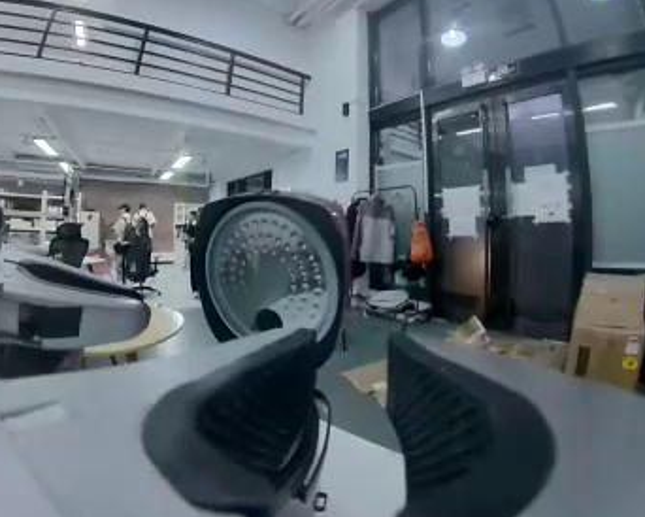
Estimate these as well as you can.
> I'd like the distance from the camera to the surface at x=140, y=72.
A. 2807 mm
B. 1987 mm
A
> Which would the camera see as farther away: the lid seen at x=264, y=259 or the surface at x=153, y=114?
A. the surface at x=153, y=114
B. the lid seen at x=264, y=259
A
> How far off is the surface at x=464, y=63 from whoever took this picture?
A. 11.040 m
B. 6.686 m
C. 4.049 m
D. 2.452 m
D
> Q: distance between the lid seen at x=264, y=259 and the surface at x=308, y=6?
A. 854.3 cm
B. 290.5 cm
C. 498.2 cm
C
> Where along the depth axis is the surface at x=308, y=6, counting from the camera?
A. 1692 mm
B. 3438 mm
B
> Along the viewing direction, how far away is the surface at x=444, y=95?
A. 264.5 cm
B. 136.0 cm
A
